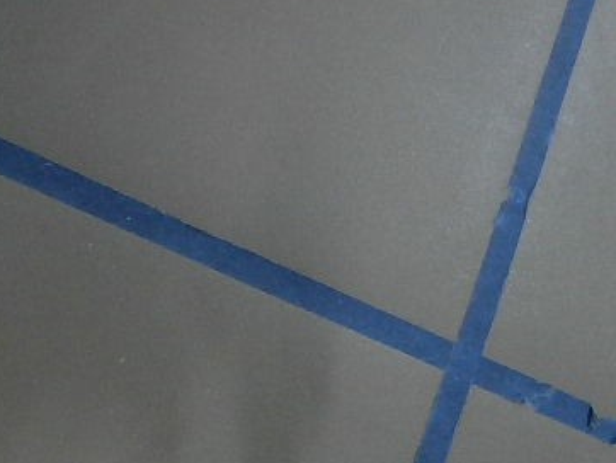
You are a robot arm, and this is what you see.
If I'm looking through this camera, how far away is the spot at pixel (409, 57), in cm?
26.9 cm
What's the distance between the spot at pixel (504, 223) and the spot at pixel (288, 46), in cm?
9.2 cm
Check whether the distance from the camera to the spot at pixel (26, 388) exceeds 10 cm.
yes
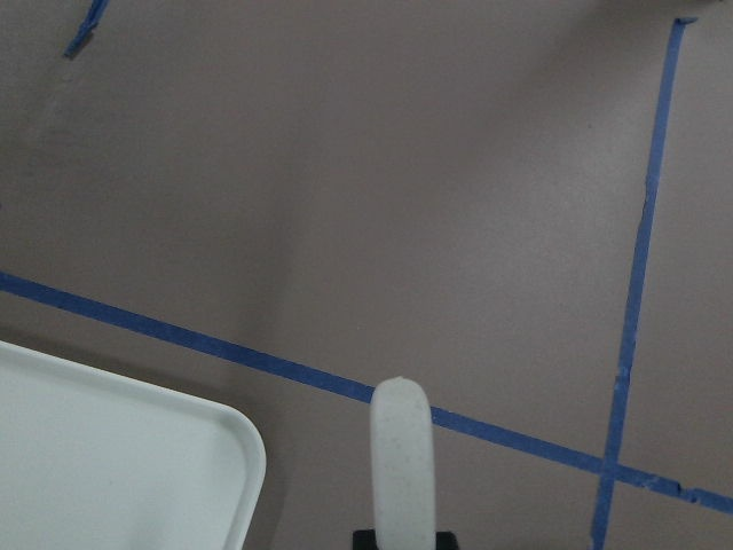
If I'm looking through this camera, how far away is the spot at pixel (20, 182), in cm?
31.5 cm
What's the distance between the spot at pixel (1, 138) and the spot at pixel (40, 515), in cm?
21.9 cm
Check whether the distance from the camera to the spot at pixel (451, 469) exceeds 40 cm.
no
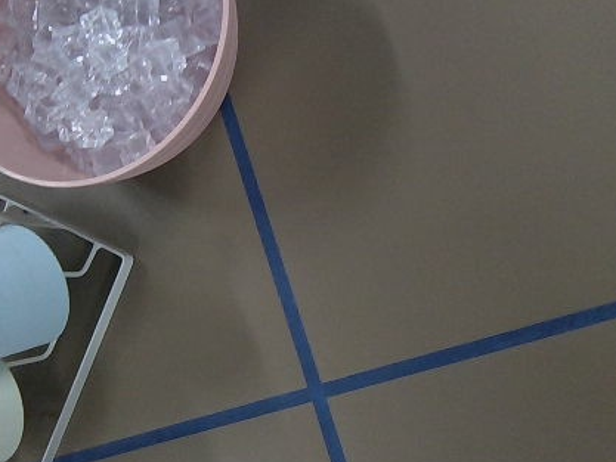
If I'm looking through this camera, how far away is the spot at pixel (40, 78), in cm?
43.5 cm
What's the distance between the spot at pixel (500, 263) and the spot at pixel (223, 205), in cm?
18.6 cm
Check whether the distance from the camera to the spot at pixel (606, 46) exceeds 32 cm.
yes
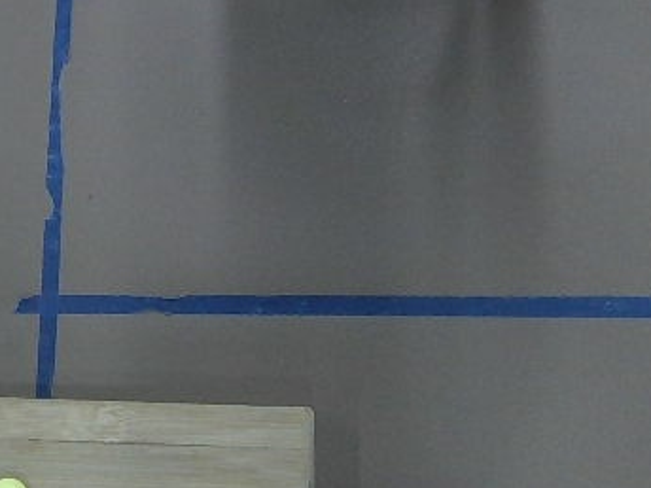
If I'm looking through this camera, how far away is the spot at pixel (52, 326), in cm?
45.0 cm
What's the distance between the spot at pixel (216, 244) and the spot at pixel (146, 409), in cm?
8.9 cm
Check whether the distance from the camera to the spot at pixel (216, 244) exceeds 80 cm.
no
